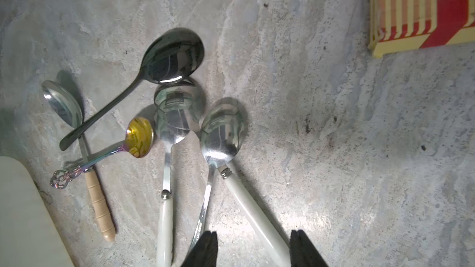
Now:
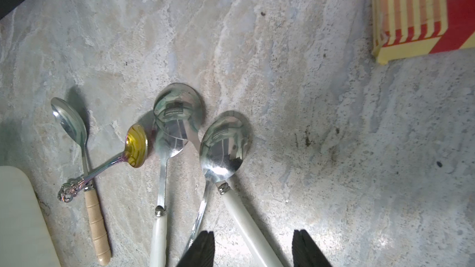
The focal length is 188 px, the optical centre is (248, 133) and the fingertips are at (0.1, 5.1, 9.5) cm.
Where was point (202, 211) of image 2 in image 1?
[207, 195]
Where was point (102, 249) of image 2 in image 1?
[106, 226]
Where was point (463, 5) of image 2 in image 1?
[452, 5]
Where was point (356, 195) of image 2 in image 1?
[350, 177]
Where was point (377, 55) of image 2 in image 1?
[373, 49]
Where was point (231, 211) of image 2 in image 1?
[235, 194]
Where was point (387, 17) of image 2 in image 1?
[384, 14]
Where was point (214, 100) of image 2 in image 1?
[218, 89]
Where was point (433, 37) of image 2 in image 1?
[424, 34]
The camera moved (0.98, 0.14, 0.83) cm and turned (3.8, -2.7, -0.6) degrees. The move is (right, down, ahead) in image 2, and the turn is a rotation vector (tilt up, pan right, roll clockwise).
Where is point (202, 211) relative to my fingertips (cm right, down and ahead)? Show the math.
Match in image 1: (207, 195)
Lens distortion: small
Without the rotation = (207, 195) rotated by (-3.8, 2.7, 0.6) degrees = (215, 208)
Disparity in x = 215 - 202 = 13 px
Pixels from centre = 215 - 248 = -33 px
Depth = (focal length × move right - pixels from centre × move ahead) / disparity = (188 × 0.98 - (-33) × 0.83) / 13 = (184.24 - (-27.39)) / 13 = 211.63 / 13 = 16.3 cm
Right of the camera ≈ -4.0 cm
Down from the camera ≈ 6.3 cm
Offset = (right, down, depth) - fingertips = (-4.0, 6.3, 16.3) - (0.1, 5.1, 9.5) = (-4.1, 1.2, 6.8) cm
Between the fingers? no
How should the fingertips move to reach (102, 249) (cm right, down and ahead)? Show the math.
Match in image 1: (106, 226)
Lens distortion: small, but non-square pixels can throw off triangulation
Depth ≈ 19.2 cm
Right of the camera ≈ -15.0 cm
Down from the camera ≈ 11.1 cm
Offset = (right, down, depth) - fingertips = (-15.0, 11.1, 19.2) - (0.1, 5.1, 9.5) = (-15.1, 6.0, 9.7) cm
Between the fingers? no
